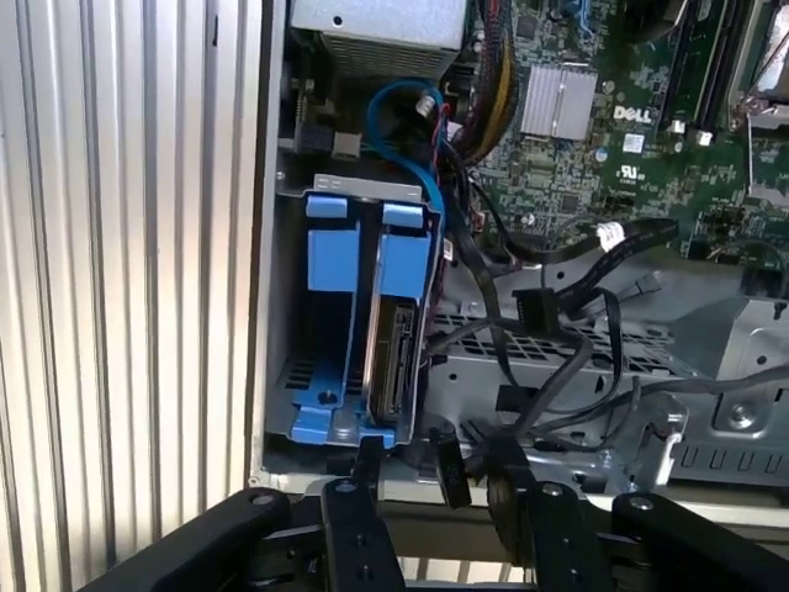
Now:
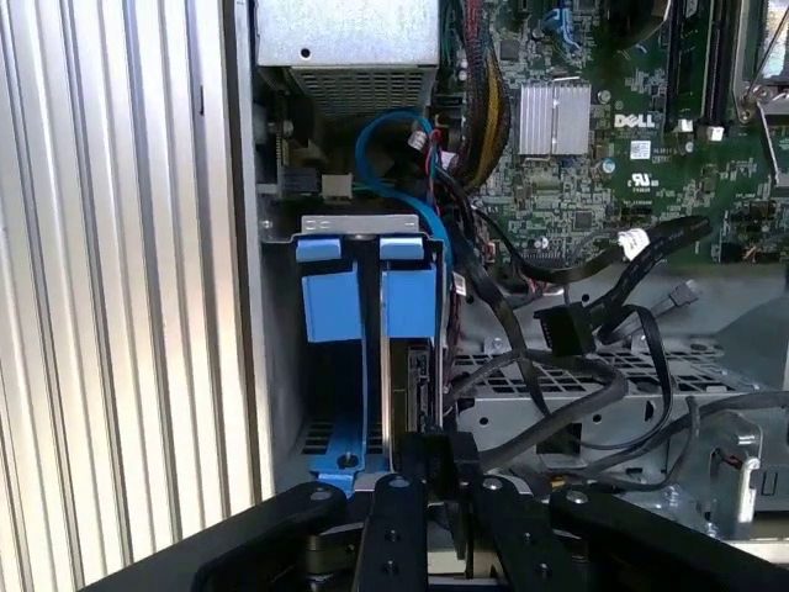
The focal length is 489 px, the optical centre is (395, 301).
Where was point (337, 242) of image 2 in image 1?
[344, 201]
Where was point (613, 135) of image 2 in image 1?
[610, 125]
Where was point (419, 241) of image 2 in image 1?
[420, 211]
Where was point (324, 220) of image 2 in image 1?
[336, 180]
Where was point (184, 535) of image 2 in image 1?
[161, 449]
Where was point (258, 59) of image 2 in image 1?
[292, 20]
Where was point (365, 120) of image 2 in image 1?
[380, 83]
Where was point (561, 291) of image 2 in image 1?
[539, 266]
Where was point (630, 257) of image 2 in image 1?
[605, 248]
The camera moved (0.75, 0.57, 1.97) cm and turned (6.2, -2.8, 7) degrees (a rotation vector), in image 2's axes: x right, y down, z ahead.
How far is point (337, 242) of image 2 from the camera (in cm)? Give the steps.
In image 1: (344, 201)
Lens distortion: small
Without the rotation = (344, 201) rotated by (-6.2, 2.8, -7) degrees = (360, 261)
Parallax in x = 360 - 337 = 23 px
Pixels from centre = 360 - 395 = -35 px
Depth = (focal length · move right - pixels from centre · move ahead) / parallax = (489 · 0.75 - (-35) · 1.97) / 23 = (366.75 - (-68.95)) / 23 = 435.7 / 23 = 18.9 cm
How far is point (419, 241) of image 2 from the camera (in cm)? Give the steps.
In image 1: (420, 211)
Lens distortion: small
Without the rotation = (420, 211) rotated by (-6.2, 2.8, -7) degrees = (436, 261)
Parallax in y = 261 - 241 = 20 px
Pixels from centre = 261 - 301 = -40 px
Depth = (focal length · move down - pixels from centre · move ahead) / parallax = (489 · 0.57 - (-40) · 1.97) / 20 = (278.73 - (-78.8)) / 20 = 357.53 / 20 = 17.9 cm
